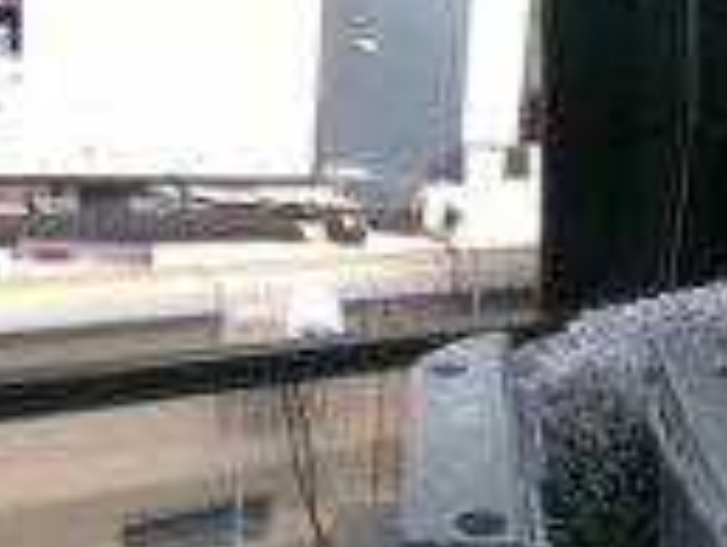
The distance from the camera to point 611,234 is 1.48 meters.
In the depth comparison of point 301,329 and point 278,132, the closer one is point 301,329.
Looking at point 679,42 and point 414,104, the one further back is point 414,104.
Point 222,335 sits 1.50 meters from the camera.
